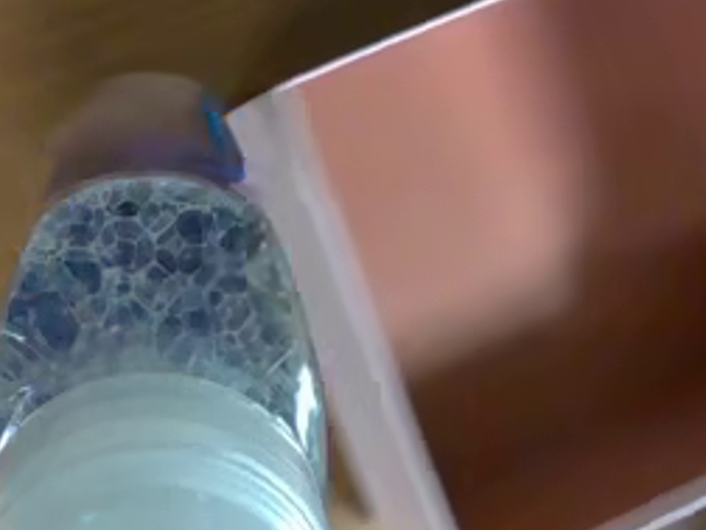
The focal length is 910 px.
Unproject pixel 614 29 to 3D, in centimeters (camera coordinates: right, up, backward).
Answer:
(11.0, 10.2, -43.2)

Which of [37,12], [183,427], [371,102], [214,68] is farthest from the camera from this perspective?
[371,102]

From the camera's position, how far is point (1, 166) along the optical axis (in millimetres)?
347

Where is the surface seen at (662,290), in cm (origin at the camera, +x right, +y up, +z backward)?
(13.6, -1.2, -44.8)

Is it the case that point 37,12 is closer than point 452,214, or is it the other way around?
point 37,12

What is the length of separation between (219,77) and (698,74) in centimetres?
19.3

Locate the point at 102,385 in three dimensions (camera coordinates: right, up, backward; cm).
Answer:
(-3.2, -1.5, -11.2)

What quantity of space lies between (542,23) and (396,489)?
0.21 m

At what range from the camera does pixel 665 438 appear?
40.8cm

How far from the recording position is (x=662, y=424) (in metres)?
0.42

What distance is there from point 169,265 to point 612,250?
34.3 cm

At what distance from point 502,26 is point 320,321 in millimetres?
168

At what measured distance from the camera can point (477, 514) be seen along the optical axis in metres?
0.40

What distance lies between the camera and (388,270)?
1.331ft

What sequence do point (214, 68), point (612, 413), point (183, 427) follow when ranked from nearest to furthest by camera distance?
point (183, 427), point (214, 68), point (612, 413)

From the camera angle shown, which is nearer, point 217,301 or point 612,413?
point 217,301

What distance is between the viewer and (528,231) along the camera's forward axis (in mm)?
427

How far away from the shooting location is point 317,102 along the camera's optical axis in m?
0.39

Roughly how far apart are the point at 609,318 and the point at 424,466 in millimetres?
157

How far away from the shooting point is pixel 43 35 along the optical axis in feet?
1.15

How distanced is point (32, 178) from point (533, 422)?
0.24 meters

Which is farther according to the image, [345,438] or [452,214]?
[452,214]

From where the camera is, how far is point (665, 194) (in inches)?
17.60
